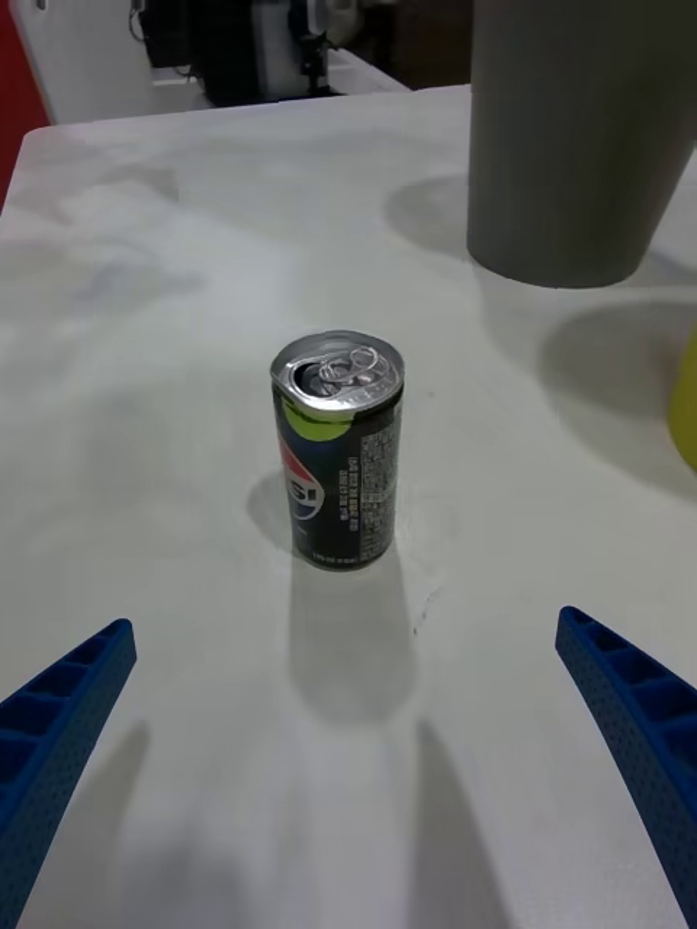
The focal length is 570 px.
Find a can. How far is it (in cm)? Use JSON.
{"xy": [337, 414], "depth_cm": 20.4}
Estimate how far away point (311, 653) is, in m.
0.242
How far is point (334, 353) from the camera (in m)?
0.225
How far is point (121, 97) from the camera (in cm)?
227.1
